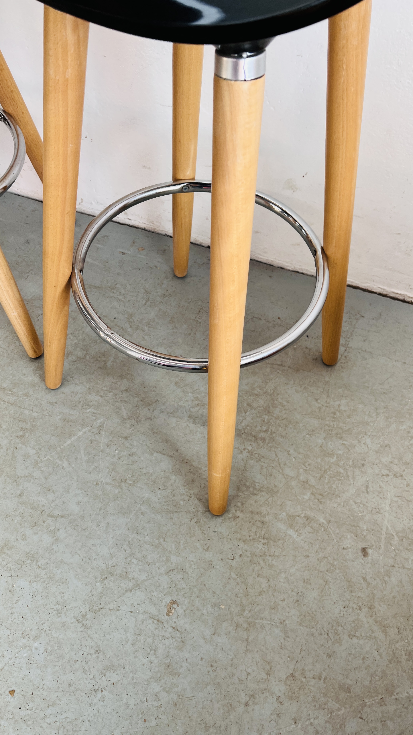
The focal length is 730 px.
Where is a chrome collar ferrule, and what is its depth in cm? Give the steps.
Position in the image: (240, 66)
Endpoints: (214, 68), (264, 64)
Size in pixels = sqrt((264 - 214)^2 + (68 - 64)^2) = 50 px
Physical size ≈ 5.2 cm
Distance = focal length * physical size / size in pixels = 730 * 5.2 / 50 = 75.9 cm
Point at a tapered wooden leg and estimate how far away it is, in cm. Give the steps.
Position in the image: (228, 267)
Endpoints: (217, 514), (237, 81)
Size in pixels = sqrt((237 - 217)^2 + (514 - 81)^2) = 433 px
Physical size ≈ 51.5 cm
Distance = focal length * physical size / size in pixels = 730 * 51.5 / 433 = 86.8 cm
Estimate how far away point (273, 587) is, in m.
1.152
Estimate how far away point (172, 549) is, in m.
1.194
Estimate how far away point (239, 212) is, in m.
0.849
